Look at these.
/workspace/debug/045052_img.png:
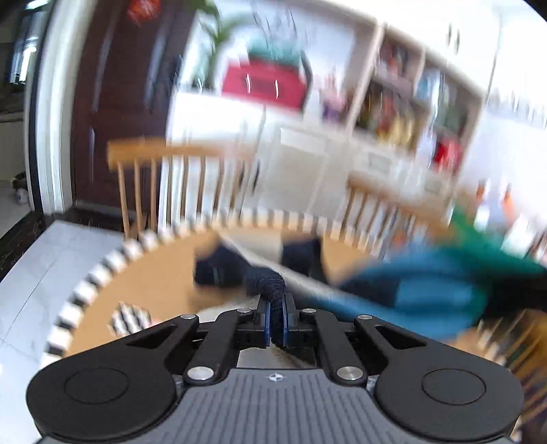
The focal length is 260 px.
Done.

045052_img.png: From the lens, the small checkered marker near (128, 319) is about 324 millimeters away.
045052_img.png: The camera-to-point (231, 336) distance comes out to 82 millimeters.
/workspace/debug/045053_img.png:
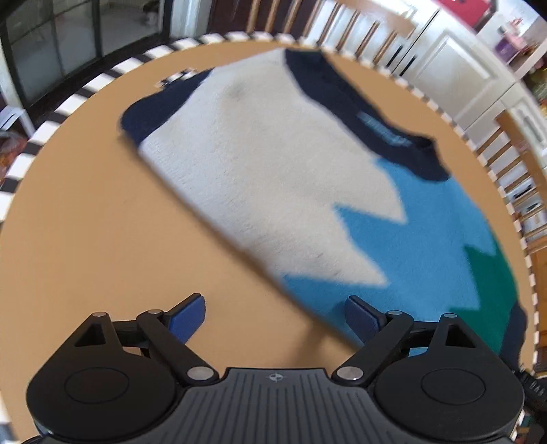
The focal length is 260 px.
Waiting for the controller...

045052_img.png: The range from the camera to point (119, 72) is 1380 millimeters.
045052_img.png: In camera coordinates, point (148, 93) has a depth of 1504 millimeters.
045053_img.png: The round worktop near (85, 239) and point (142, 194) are 47 millimeters apart.
